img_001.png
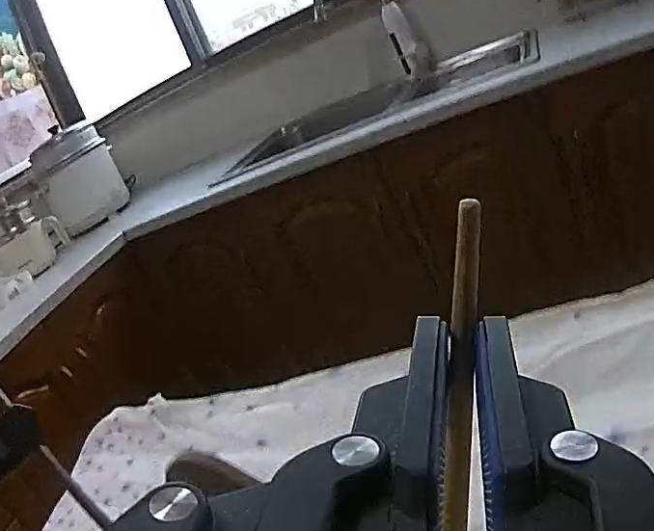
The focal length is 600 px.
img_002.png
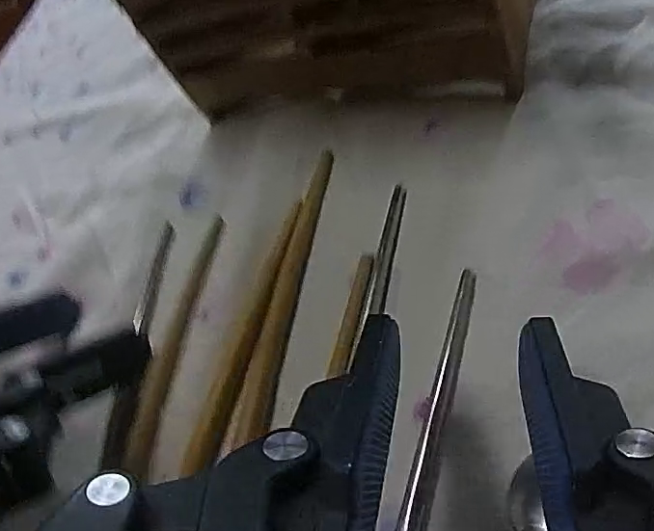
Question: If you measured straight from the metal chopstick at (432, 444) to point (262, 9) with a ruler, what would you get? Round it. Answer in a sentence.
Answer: distance from the metal chopstick at (432, 444) to point (262, 9) is roughly 14 centimeters

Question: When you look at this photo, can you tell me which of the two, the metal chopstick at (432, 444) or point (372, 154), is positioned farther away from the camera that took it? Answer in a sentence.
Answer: Between the metal chopstick at (432, 444) and point (372, 154), the one lying at greater depth is point (372, 154).

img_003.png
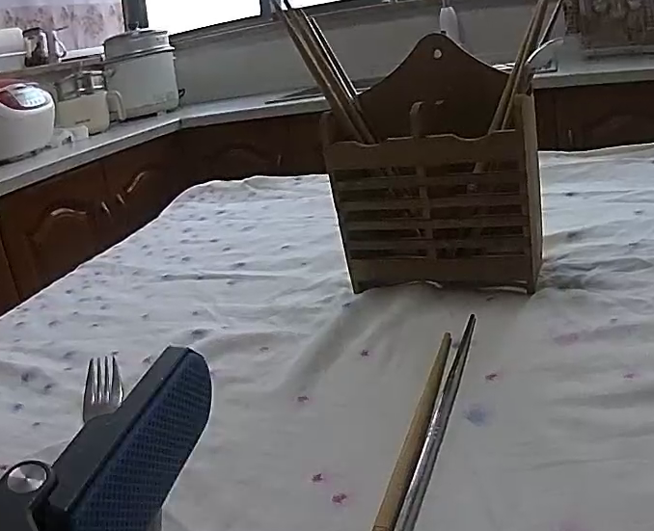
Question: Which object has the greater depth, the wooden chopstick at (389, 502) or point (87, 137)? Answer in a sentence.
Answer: In this photo, of the wooden chopstick at (389, 502) and point (87, 137), the more distant one is point (87, 137).

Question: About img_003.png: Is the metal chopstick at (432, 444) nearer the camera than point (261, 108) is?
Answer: yes

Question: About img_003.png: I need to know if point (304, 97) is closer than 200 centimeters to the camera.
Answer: yes

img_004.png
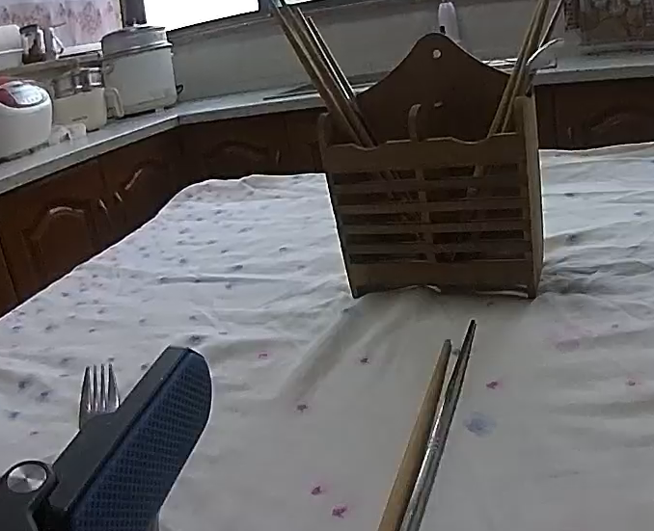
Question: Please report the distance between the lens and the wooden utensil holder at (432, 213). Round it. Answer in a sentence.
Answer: Along the camera's viewing axis, the wooden utensil holder at (432, 213) is 38 centimeters out.

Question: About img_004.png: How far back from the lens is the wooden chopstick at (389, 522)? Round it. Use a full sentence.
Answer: The distance from the camera to the wooden chopstick at (389, 522) comes out to 22 centimeters.

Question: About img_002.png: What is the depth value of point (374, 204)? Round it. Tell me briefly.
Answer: Point (374, 204) lies at roughly 18 centimeters from the camera.

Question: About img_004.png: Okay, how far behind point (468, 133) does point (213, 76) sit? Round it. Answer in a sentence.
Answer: The camera's distance to point (213, 76) is greater than its distance to point (468, 133) by 170 centimeters.

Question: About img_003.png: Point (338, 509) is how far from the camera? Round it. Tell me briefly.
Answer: The picture puts point (338, 509) at a depth of 23 centimeters.

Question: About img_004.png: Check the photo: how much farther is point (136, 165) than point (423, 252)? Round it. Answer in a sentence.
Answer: Compared with point (423, 252), point (136, 165) is farther from the lens by 106 centimeters.

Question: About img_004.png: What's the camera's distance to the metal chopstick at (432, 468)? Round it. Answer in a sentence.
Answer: The estimated depth of the metal chopstick at (432, 468) from the camera is 25 centimeters.

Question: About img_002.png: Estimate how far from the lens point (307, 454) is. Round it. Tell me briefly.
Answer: The range from the camera to point (307, 454) is 8 centimeters.

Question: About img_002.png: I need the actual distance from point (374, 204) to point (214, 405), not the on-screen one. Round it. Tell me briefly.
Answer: The distance separating point (374, 204) and point (214, 405) is roughly 8 centimeters.

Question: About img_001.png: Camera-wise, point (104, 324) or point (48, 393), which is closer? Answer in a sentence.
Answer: Out of point (104, 324) and point (48, 393), closest to the camera is point (48, 393).

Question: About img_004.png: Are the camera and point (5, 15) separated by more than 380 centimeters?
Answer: no

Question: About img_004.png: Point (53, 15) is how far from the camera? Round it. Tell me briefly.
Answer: The distance from the camera to point (53, 15) is 184 centimeters.

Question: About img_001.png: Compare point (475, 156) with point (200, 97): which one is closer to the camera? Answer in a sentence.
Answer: Measured from the camera, the closer of point (475, 156) and point (200, 97) is point (475, 156).

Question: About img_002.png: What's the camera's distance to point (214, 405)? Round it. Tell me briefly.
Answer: From the lens, point (214, 405) is about 17 centimeters away.

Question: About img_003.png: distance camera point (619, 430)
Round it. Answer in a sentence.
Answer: The estimated depth of point (619, 430) from the camera is 23 centimeters.

